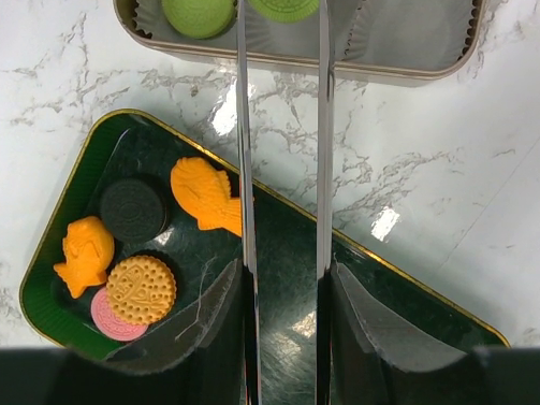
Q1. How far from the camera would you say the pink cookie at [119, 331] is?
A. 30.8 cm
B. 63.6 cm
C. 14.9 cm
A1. A

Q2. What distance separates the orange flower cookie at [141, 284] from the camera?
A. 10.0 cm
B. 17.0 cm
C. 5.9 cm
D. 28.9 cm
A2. D

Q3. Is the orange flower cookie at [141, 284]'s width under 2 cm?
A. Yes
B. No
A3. B

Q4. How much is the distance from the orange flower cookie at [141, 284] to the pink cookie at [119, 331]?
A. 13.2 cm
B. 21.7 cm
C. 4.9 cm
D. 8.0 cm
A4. C

